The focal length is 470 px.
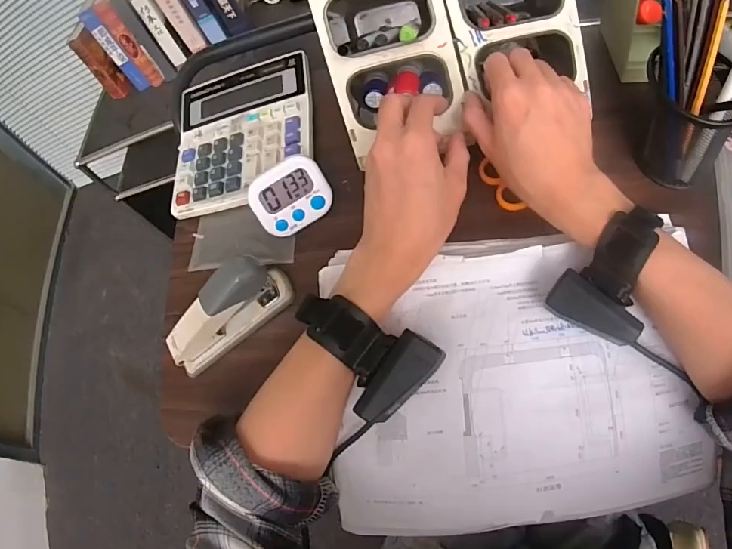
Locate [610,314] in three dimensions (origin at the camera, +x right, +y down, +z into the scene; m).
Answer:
(0.162, 0.029, 0.277)

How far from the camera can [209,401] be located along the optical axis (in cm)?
38.4

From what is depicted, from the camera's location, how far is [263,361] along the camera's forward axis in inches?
15.29

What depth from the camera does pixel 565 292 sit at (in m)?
0.29

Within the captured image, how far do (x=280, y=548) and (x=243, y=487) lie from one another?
0.178ft

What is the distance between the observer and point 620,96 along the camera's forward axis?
377 mm

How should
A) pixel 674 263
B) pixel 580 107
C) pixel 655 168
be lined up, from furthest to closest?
1. pixel 655 168
2. pixel 580 107
3. pixel 674 263

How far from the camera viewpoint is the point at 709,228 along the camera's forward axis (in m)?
0.30

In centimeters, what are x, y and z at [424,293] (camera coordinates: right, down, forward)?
(4.4, 1.5, 35.0)

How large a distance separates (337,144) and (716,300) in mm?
346

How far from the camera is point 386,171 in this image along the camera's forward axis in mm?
309

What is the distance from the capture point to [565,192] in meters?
0.28

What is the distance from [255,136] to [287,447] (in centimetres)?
29.5

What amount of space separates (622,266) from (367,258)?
0.558 feet

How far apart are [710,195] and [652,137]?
0.253 ft

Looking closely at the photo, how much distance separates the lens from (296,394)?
11.64 inches

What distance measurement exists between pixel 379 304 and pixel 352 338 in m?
0.03

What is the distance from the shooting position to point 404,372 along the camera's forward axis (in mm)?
302

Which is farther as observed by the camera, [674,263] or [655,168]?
[655,168]

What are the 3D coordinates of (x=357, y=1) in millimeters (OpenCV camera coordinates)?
(-14, -270, 404)

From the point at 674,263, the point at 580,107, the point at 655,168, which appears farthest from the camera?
the point at 655,168
